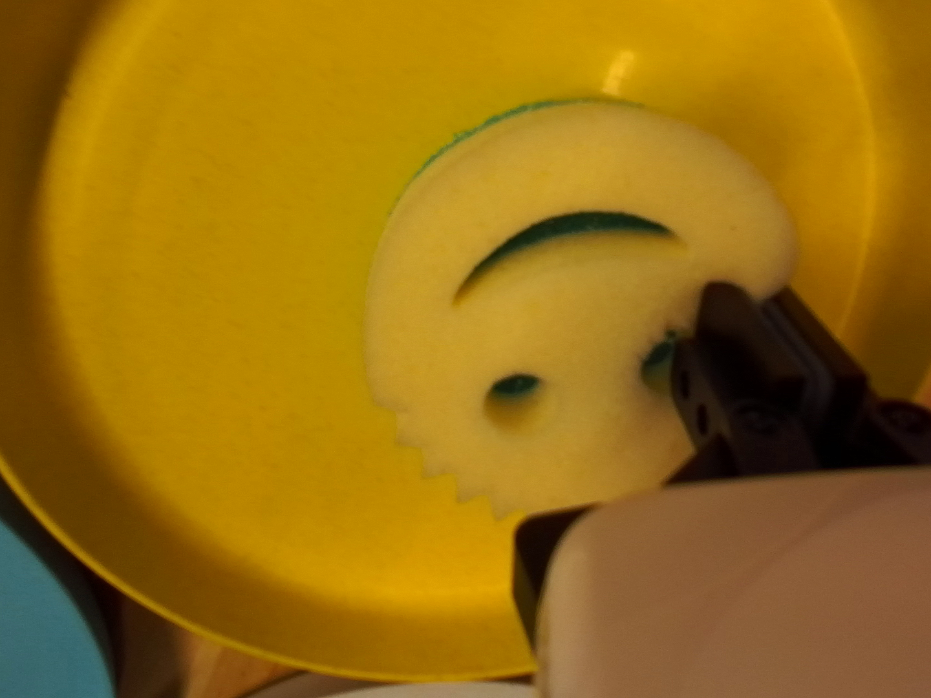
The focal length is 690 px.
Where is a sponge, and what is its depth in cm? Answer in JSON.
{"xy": [590, 291], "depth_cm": 14.7}
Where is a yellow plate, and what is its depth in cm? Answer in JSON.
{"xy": [240, 259], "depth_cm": 17.5}
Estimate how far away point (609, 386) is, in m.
0.158
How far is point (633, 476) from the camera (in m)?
0.171
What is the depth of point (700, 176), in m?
0.137
